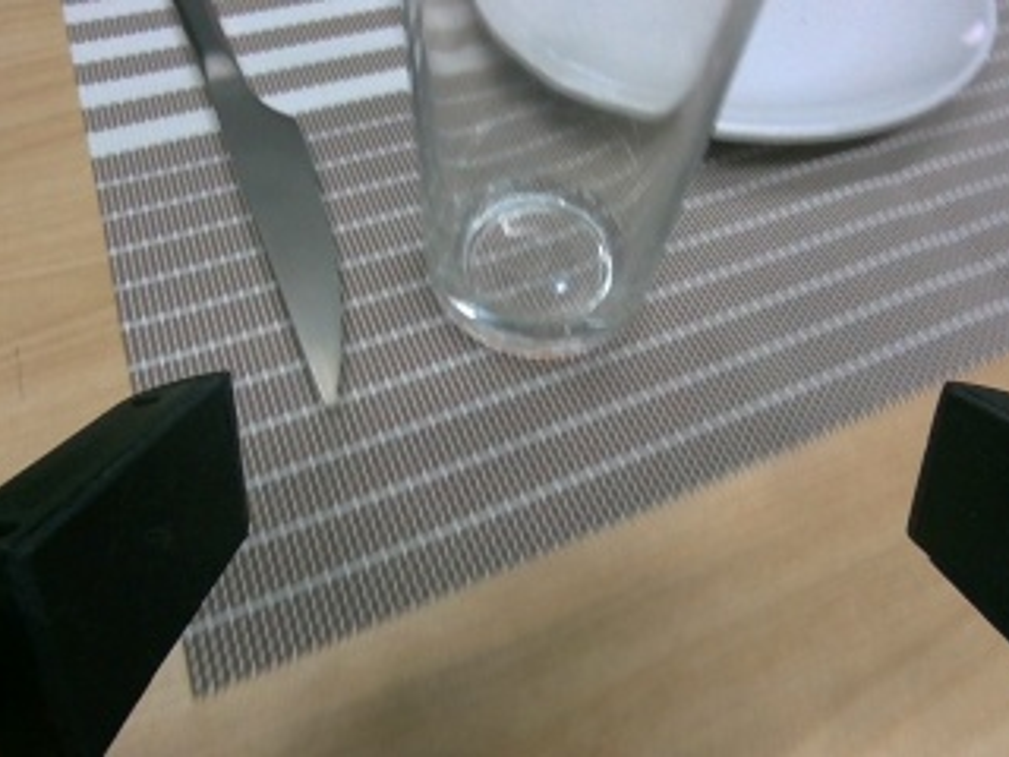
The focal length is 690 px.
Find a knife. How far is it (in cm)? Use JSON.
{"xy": [260, 134], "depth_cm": 20.0}
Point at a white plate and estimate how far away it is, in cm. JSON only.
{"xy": [856, 64], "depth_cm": 22.9}
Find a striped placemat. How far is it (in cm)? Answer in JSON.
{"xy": [878, 260], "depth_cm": 19.3}
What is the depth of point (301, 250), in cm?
17.8
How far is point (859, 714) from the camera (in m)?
0.132
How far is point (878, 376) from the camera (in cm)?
17.3
